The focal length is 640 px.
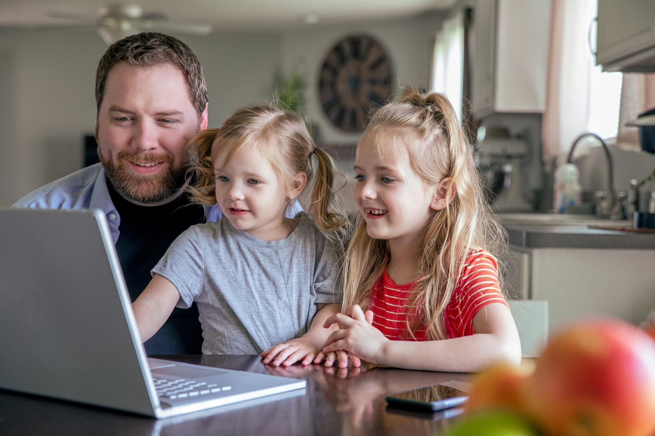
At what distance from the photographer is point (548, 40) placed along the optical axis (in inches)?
144

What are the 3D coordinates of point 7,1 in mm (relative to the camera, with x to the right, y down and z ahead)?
(-3055, -2072, 6070)

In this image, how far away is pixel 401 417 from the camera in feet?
2.13

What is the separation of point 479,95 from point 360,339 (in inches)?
133

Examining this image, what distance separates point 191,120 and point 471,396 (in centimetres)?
130

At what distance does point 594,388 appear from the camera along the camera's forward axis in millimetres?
311

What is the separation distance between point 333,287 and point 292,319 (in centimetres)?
10

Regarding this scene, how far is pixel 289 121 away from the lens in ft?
4.42

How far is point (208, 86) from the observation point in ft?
24.0

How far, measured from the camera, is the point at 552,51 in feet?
12.2

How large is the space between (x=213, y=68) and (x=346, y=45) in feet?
5.15

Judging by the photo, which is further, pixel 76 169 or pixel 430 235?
pixel 76 169

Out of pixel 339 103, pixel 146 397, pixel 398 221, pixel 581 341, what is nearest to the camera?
pixel 581 341

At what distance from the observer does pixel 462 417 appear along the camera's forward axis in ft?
1.24

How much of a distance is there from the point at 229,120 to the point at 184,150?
278 millimetres

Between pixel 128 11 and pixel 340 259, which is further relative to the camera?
pixel 128 11

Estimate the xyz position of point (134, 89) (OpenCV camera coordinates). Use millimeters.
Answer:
(-449, -299, 1479)

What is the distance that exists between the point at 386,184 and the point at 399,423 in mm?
612

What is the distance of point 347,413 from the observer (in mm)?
667

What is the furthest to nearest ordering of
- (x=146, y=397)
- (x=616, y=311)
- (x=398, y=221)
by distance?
1. (x=616, y=311)
2. (x=398, y=221)
3. (x=146, y=397)

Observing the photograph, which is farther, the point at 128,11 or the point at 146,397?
the point at 128,11

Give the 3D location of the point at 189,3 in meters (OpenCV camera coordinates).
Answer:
(-1.33, -2.06, 6.11)

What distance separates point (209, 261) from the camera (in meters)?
1.25
